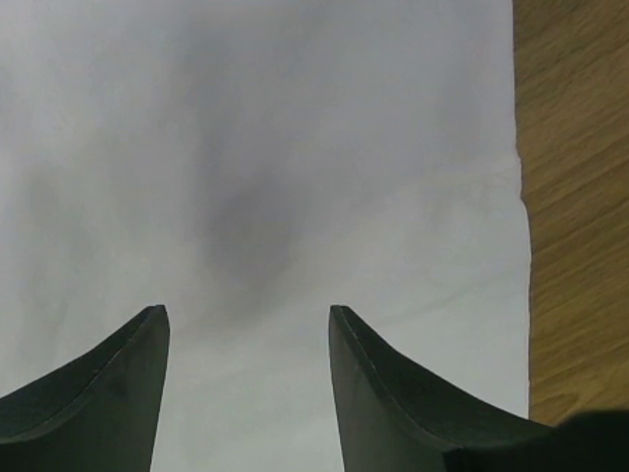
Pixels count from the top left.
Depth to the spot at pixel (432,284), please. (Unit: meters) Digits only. 0.193
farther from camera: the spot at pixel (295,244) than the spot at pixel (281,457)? no
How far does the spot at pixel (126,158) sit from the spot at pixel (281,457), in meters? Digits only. 0.131
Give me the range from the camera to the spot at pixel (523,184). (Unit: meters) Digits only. 0.182
